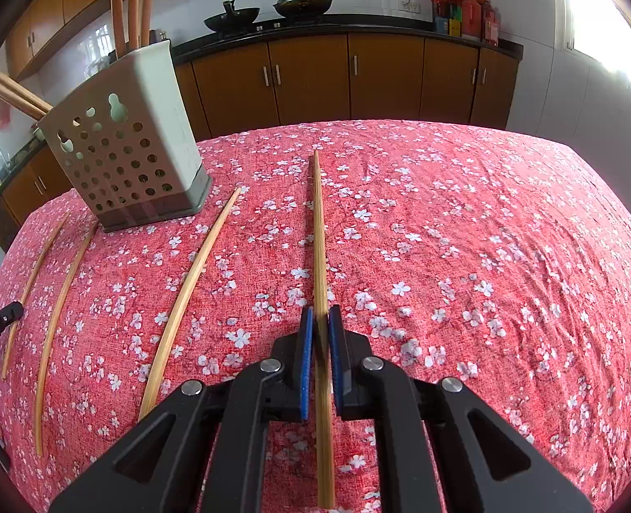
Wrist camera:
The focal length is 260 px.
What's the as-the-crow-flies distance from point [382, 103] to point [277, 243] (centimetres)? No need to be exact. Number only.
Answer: 136
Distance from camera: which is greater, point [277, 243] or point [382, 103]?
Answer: point [382, 103]
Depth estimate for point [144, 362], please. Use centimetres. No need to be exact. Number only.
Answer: 12
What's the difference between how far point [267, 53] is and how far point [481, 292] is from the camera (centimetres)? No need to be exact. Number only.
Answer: 78
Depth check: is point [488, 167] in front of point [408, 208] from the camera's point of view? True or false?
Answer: false
